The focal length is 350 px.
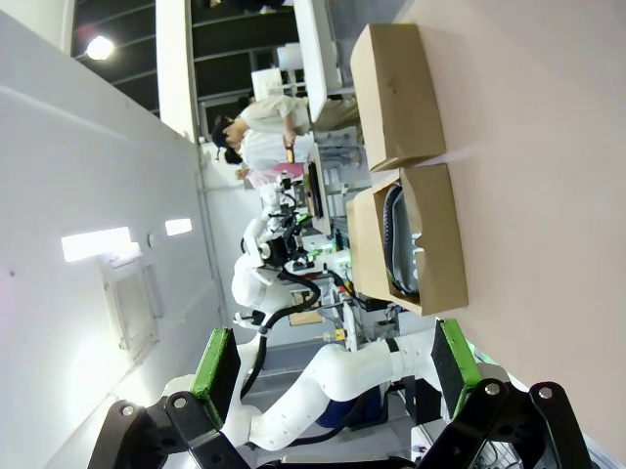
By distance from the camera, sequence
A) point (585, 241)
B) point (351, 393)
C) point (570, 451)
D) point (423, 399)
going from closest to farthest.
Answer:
point (570, 451) < point (585, 241) < point (351, 393) < point (423, 399)

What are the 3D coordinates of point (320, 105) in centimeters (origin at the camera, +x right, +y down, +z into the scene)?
(3.3, -66.9, 167.1)

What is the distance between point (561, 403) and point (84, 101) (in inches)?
118.07

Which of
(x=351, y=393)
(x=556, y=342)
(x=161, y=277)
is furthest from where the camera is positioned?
(x=161, y=277)

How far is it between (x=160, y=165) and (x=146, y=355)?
223.5 centimetres

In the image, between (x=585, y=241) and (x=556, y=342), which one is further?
(x=556, y=342)

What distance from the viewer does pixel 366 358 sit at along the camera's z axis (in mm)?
831

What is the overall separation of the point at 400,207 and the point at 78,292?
2170 mm

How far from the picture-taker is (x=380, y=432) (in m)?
3.178

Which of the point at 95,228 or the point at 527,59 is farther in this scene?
the point at 95,228

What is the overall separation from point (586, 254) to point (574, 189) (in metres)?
0.065

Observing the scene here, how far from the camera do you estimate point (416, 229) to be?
55.6 cm

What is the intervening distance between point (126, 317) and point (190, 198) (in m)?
2.761

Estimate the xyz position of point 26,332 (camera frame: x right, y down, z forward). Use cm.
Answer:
(-148.5, 47.5, 138.1)

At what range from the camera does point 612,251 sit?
0.241 meters

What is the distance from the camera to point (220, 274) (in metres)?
5.814

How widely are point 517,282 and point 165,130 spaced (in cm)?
459.5

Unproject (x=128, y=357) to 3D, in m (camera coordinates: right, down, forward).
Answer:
(-1.455, 0.914, 2.450)

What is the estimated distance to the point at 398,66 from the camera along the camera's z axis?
528mm

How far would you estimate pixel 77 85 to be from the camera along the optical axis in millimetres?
2058

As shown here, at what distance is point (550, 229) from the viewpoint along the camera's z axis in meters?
0.332

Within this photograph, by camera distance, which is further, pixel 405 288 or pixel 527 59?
pixel 405 288

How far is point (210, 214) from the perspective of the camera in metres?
5.736
